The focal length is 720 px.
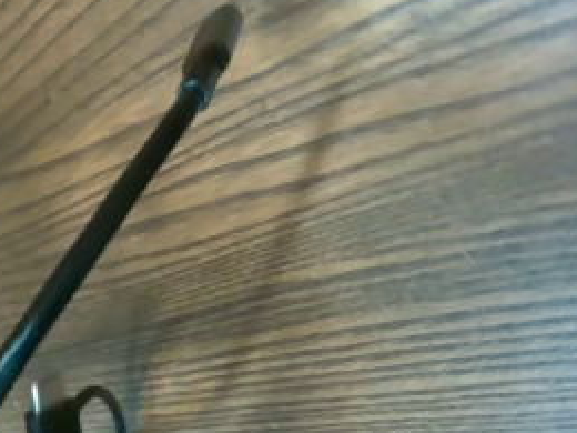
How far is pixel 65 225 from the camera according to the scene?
0.828 feet

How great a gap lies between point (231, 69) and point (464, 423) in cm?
11.6

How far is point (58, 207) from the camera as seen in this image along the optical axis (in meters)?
0.25

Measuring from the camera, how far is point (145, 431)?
0.27m

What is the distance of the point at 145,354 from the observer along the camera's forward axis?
257 millimetres

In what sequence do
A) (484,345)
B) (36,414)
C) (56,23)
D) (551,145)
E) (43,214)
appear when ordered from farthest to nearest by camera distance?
(43,214) > (56,23) > (484,345) > (551,145) > (36,414)

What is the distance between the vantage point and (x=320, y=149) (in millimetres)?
199

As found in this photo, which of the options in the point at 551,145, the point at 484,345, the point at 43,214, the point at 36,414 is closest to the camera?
the point at 36,414

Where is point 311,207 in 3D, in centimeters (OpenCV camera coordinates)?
(0.5, -0.3, 20.6)

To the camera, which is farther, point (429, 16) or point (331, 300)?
point (331, 300)

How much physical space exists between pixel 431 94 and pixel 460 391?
81 millimetres

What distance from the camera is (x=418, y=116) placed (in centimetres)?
18.5

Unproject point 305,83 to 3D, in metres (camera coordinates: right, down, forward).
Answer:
(0.004, -0.035, 0.194)

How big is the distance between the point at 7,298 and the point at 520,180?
200mm

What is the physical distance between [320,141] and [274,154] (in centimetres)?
1.5

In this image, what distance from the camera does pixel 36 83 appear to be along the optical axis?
23.5 cm

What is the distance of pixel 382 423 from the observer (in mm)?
222

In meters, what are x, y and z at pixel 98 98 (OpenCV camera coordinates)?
(-0.061, -0.038, 0.226)

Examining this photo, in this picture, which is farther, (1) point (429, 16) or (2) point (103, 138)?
(2) point (103, 138)

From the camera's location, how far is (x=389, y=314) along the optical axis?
0.21m

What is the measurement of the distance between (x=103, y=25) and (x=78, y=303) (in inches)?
4.19

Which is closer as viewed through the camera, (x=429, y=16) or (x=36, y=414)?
(x=36, y=414)

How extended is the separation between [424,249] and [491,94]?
0.142 feet
